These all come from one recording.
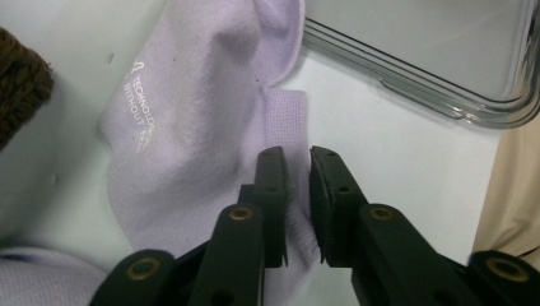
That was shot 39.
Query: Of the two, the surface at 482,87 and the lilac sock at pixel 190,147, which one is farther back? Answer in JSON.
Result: {"estimate": "surface at 482,87"}
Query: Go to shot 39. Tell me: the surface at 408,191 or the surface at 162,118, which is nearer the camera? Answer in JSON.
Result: {"estimate": "surface at 162,118"}
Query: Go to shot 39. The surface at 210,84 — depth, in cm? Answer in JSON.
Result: {"estimate_cm": 9}
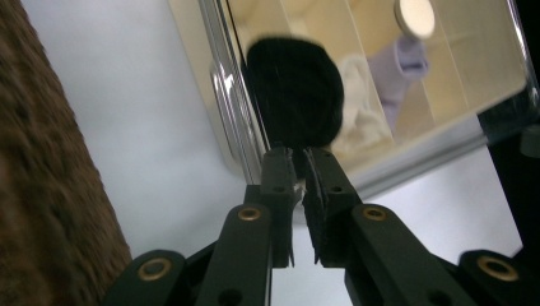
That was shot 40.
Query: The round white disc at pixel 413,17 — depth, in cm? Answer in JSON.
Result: {"estimate_cm": 18}
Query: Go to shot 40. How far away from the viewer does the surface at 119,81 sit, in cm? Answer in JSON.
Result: {"estimate_cm": 17}
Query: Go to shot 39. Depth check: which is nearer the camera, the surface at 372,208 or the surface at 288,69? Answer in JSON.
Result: {"estimate": "surface at 372,208"}
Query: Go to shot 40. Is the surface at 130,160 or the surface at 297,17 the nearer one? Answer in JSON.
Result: {"estimate": "surface at 130,160"}
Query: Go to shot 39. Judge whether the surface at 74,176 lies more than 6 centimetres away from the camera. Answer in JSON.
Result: {"estimate": true}
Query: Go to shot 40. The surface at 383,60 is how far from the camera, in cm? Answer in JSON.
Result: {"estimate_cm": 20}
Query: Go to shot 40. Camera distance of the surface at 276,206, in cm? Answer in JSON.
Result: {"estimate_cm": 8}
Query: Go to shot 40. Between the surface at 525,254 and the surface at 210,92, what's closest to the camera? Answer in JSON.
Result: {"estimate": "surface at 210,92"}
